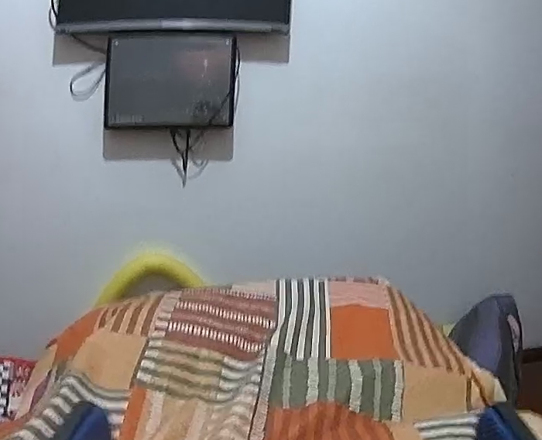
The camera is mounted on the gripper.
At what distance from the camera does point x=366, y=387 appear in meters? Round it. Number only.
0.6
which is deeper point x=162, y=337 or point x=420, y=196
point x=420, y=196
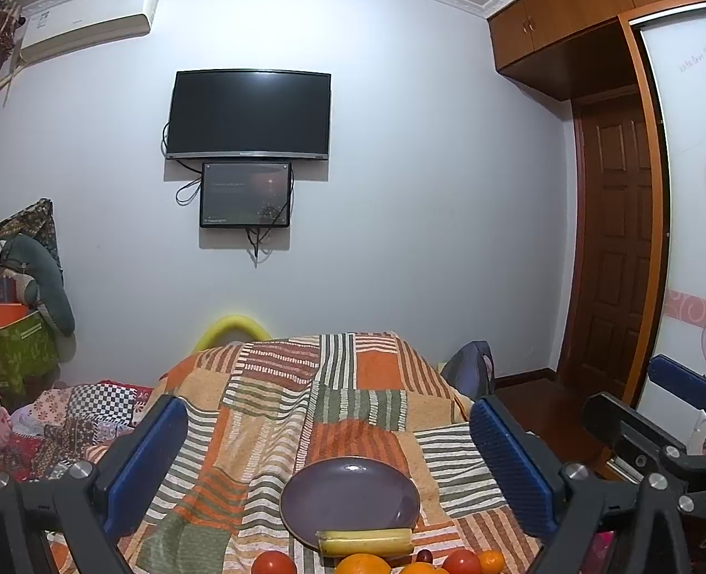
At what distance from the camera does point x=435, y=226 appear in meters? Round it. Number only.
1.7
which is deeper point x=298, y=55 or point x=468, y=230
point x=468, y=230
